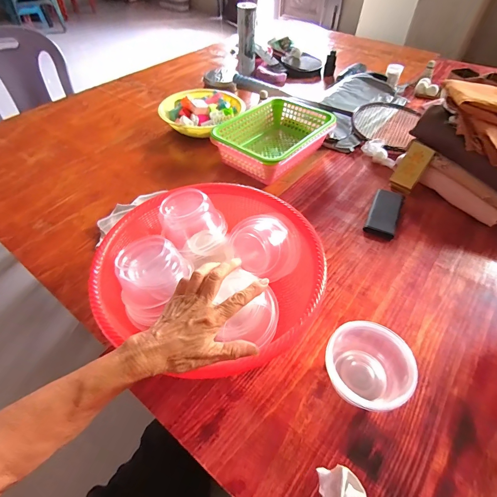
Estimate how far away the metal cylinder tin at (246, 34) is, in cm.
115.6
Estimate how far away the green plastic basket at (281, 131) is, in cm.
83.6
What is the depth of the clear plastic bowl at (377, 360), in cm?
43.5
